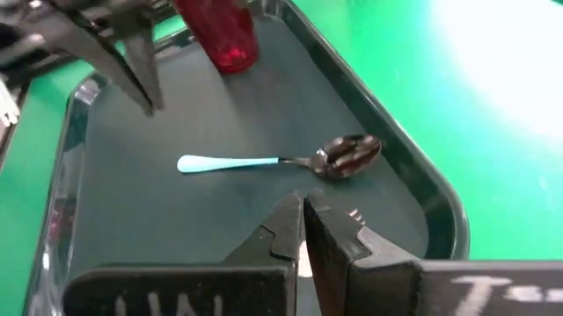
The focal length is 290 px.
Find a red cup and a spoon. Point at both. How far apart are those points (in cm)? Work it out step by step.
Red cup: pixel (217, 18), depth ≈ 34.1 cm
Spoon: pixel (340, 159), depth ≈ 25.2 cm
Difference across the image ≈ 21.0 cm
Depth difference = 34.1 − 25.2 = 8.9 cm
Total distance = √(difference across the image² + depth difference²) = √(21.0² + 8.9²) = 22.8 cm
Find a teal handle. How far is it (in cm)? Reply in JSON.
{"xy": [192, 163], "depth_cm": 32.2}
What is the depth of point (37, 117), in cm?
48.5
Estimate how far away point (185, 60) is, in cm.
45.9
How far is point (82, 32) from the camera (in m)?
0.197
